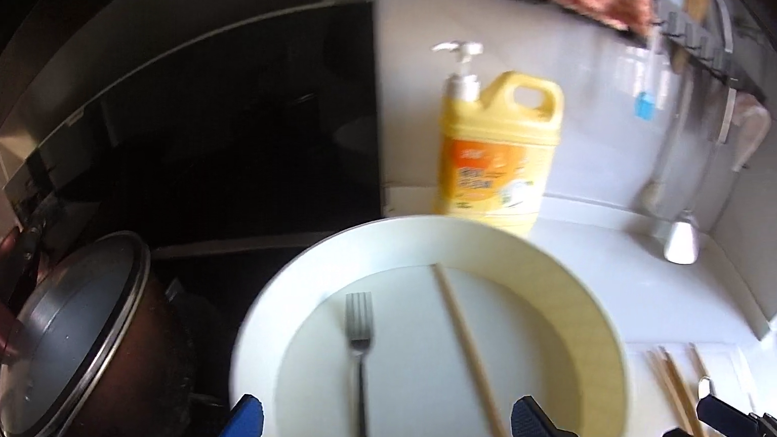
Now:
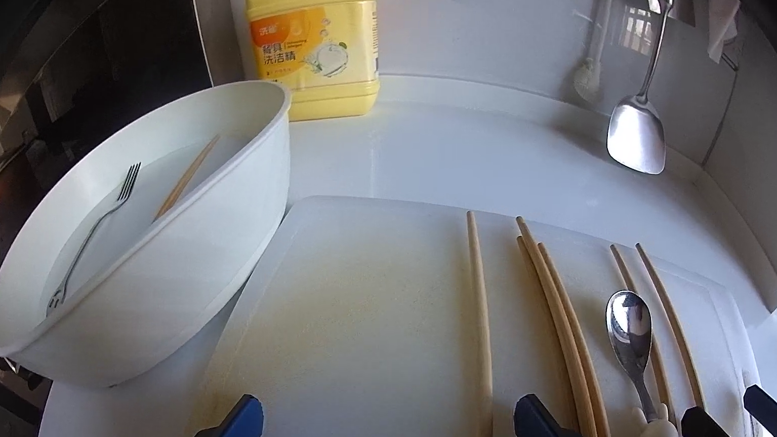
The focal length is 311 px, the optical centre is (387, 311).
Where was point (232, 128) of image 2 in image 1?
[459, 262]
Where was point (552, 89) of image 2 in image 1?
[627, 202]
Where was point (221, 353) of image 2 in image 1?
out of view
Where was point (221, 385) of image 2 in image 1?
out of view
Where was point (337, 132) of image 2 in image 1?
hidden
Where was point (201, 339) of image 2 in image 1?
out of view
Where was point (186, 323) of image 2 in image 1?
out of view
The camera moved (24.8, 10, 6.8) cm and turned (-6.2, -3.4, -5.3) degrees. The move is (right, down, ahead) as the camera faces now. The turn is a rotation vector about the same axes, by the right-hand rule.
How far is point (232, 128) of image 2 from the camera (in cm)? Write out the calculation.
In image 1: (459, 262)
Lens distortion: too large to triangulate
Depth by eye ≈ 23.3 cm
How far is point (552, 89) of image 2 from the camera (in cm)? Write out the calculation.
In image 1: (627, 202)
Lens distortion: too large to triangulate
Depth by eye ≈ 28.5 cm
